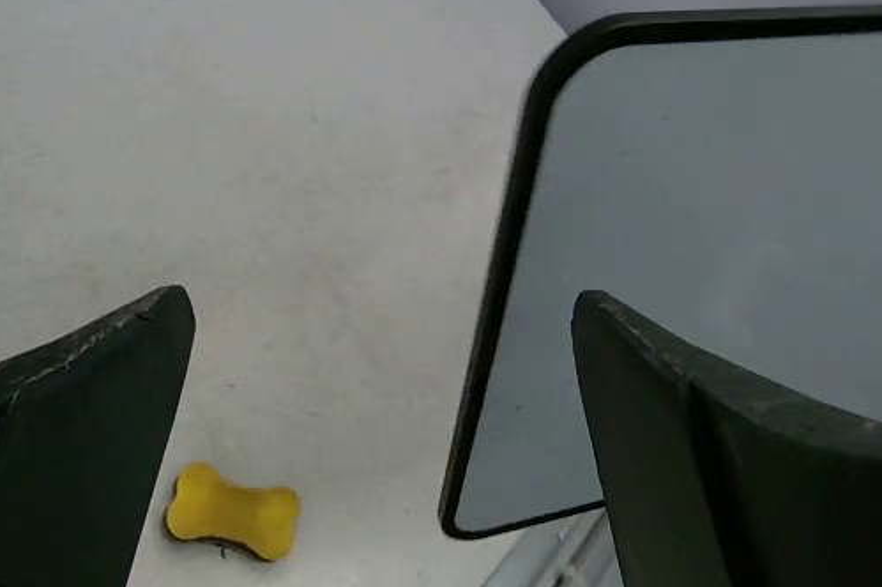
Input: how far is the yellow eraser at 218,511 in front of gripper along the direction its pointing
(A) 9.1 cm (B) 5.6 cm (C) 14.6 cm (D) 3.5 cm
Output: (D)
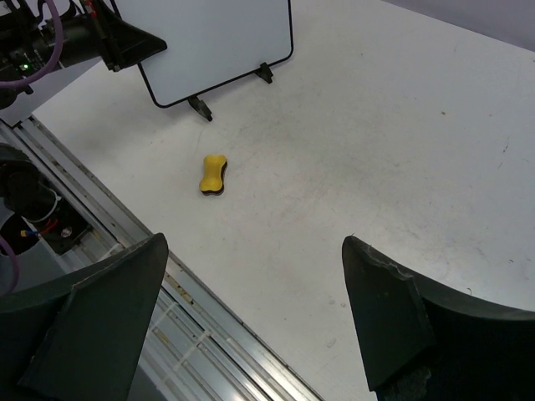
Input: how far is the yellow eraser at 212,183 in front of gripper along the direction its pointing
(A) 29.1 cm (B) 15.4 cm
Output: (A)
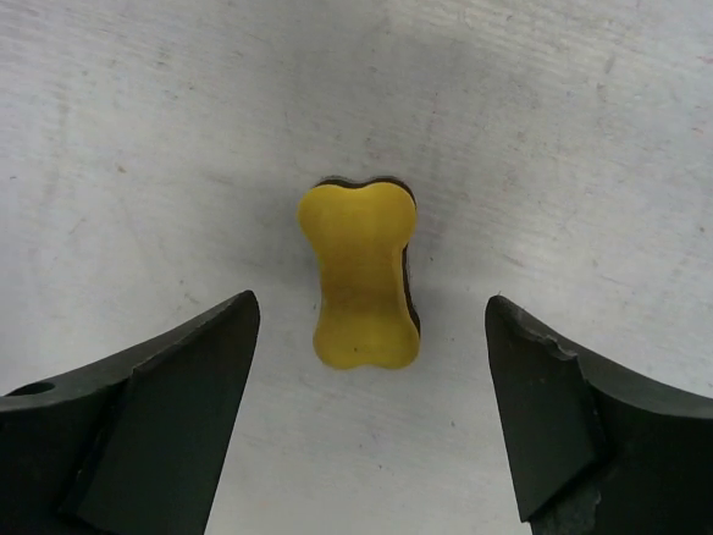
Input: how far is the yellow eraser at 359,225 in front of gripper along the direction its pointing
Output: 2.6 cm.
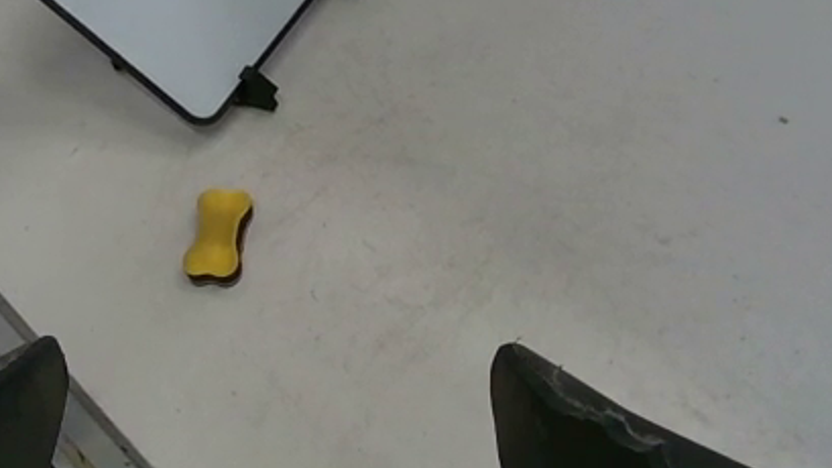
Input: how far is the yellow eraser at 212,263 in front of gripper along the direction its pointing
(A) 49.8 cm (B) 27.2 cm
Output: (B)
